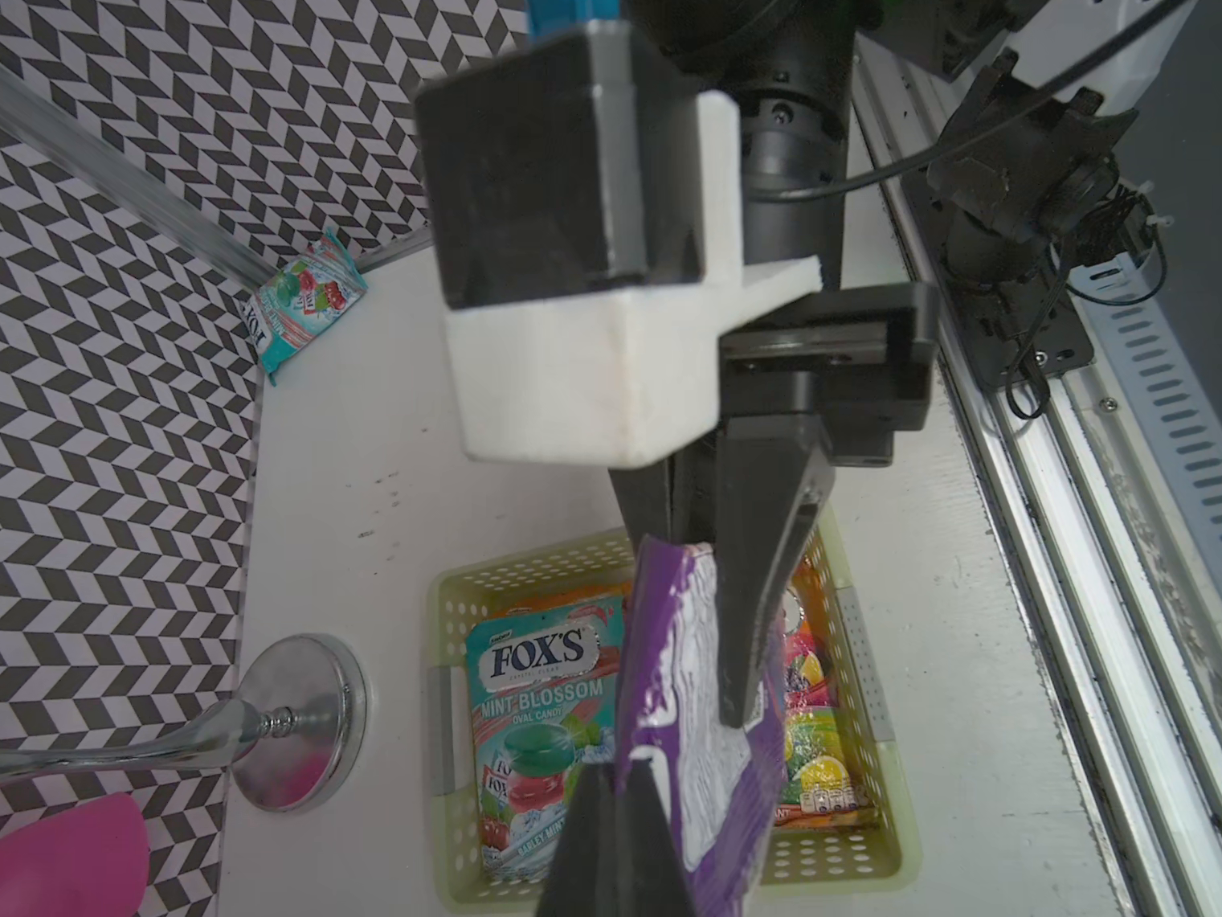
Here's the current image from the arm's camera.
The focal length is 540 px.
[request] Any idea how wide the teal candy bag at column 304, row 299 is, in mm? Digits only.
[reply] 86
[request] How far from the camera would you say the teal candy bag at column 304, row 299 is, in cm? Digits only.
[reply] 60
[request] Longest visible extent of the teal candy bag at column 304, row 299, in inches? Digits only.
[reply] 6
